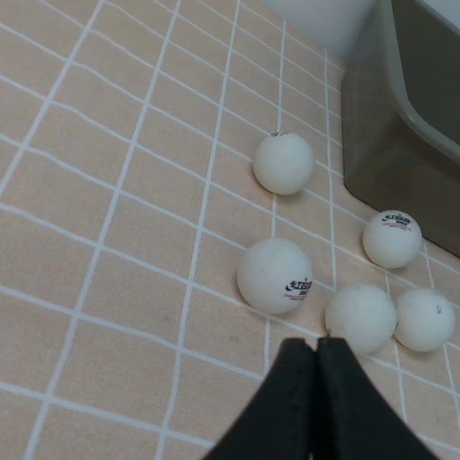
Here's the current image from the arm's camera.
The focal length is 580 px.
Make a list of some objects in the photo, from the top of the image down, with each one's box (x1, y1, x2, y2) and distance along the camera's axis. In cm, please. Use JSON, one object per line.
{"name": "white ping pong ball", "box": [253, 132, 315, 195], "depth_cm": 35.2}
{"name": "white ping pong ball", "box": [363, 210, 422, 269], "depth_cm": 37.9}
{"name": "white ping pong ball", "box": [237, 238, 313, 314], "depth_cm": 28.5}
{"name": "white ping pong ball", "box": [325, 284, 397, 355], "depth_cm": 30.8}
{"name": "white ping pong ball", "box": [395, 288, 456, 352], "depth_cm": 34.5}

